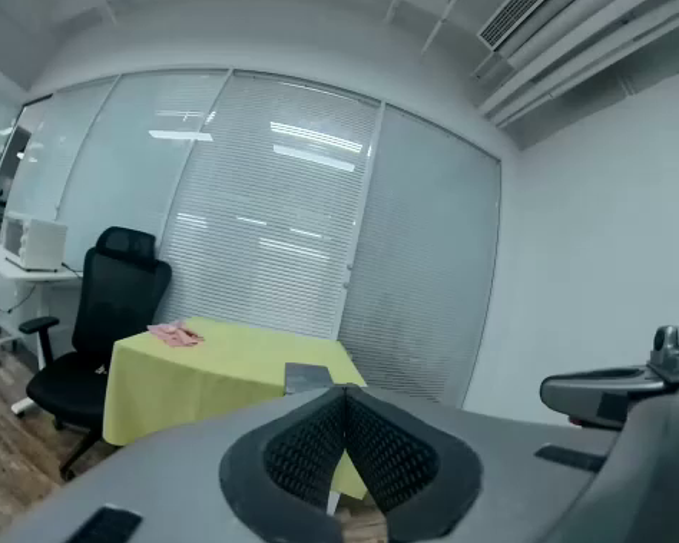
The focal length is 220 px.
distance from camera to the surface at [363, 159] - 1.25 m
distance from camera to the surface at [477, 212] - 1.42 m
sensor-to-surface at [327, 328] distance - 1.16 m
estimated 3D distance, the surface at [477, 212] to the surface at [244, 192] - 1.57 m
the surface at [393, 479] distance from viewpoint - 0.06 m
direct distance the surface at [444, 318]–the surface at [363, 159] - 1.14 m
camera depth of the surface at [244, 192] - 1.10 m
